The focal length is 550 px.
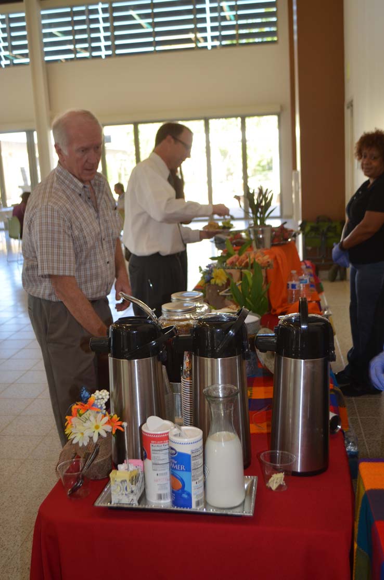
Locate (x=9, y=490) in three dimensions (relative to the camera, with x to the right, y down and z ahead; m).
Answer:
(-0.85, 0.93, 2.54)

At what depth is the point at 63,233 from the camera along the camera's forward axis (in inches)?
75.1

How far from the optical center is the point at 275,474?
3.81 feet

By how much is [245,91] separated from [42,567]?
1383 cm

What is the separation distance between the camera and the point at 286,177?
14.3 metres

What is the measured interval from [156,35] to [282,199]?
209 inches

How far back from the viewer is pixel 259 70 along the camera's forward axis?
1352cm

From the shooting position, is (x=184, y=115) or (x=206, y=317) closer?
(x=206, y=317)

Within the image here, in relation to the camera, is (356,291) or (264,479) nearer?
(264,479)

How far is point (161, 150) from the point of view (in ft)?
11.1

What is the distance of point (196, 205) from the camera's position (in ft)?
10.5

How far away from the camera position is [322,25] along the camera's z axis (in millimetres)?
6984

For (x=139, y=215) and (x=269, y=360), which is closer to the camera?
(x=269, y=360)

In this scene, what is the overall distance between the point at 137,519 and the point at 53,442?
82.1 inches

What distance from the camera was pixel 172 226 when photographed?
11.0ft

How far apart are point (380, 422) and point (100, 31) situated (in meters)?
13.9

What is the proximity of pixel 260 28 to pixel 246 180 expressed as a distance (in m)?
3.73

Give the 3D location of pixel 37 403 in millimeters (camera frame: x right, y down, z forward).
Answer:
(-1010, 740, 3570)

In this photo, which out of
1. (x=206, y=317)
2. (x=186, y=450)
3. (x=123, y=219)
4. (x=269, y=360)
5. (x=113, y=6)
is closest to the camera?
(x=186, y=450)

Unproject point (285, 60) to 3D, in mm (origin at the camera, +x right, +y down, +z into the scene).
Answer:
(2307, -5637, 13445)

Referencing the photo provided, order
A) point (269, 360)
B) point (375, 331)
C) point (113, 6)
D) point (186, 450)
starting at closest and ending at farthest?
1. point (186, 450)
2. point (269, 360)
3. point (375, 331)
4. point (113, 6)

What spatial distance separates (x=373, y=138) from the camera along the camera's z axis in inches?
121

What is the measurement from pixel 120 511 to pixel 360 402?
2422 millimetres
